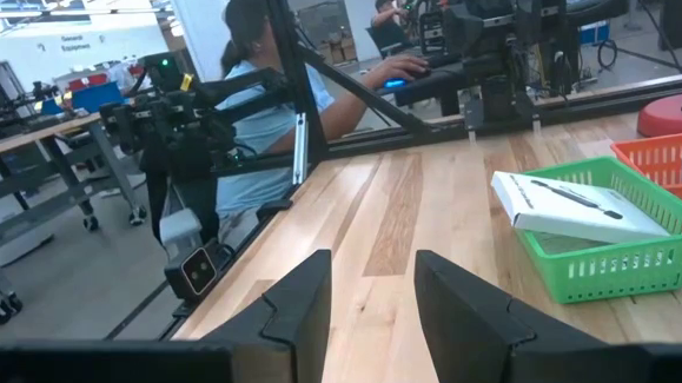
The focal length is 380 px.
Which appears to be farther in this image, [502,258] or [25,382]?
[502,258]

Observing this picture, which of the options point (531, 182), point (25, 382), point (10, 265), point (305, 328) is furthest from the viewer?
point (10, 265)

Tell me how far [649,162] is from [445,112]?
0.39 m

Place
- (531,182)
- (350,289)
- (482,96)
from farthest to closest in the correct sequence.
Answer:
1. (482,96)
2. (350,289)
3. (531,182)

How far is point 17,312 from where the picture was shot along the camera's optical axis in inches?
90.05

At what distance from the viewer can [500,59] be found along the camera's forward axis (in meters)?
0.62

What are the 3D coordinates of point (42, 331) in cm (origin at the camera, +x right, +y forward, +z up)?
(-160.5, 200.8, -75.4)

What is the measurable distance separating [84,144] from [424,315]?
4.21 metres

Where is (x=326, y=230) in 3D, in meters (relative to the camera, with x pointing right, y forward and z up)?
(-0.020, 0.522, -0.053)

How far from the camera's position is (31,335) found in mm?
2014

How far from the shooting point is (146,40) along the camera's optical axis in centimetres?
431.9

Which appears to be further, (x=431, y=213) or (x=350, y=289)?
(x=431, y=213)

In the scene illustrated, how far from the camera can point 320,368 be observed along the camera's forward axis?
0.09m

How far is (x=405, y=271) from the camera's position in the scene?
1.290 feet

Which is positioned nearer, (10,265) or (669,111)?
(669,111)

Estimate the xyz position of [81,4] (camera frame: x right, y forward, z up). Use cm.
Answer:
(-272.9, 399.3, 197.1)

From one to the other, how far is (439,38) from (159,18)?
15.610 ft

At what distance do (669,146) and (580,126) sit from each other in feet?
0.82

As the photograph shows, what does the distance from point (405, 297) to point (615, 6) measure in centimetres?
116.3

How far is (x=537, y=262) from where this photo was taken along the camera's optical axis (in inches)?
12.24

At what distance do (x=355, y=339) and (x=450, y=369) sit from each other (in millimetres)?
258

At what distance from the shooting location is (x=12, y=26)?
373.0cm

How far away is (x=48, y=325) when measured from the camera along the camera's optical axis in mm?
2058
